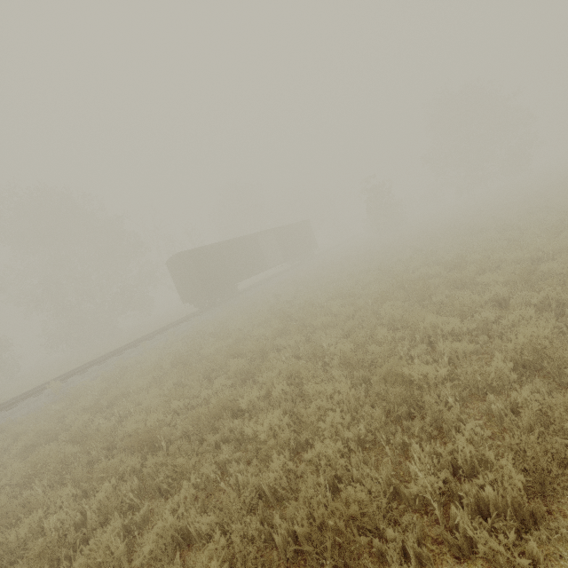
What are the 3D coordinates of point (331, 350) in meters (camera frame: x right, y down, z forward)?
(1.11, 1.55, 6.65)

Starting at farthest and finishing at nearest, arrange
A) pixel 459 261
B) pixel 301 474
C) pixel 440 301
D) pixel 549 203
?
pixel 549 203 → pixel 459 261 → pixel 440 301 → pixel 301 474

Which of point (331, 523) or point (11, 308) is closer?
point (331, 523)

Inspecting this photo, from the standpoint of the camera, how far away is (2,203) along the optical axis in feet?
93.5

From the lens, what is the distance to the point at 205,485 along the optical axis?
446 cm

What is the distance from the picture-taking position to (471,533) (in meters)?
2.36

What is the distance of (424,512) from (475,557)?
570 mm

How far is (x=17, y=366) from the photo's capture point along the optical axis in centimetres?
2611

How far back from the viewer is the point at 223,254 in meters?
23.5

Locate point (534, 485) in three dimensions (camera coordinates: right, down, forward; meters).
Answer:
(2.43, 1.95, 2.76)

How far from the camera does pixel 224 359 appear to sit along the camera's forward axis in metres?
10.1

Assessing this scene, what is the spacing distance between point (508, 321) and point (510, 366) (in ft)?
4.58

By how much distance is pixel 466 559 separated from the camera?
253 centimetres

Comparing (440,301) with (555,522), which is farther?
(440,301)

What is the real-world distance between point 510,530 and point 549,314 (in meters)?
4.27

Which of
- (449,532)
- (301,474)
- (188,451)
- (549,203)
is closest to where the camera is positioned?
(449,532)

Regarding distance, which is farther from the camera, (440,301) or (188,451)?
(440,301)

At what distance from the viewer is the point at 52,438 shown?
8.46 m

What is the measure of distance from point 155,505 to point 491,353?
626 cm
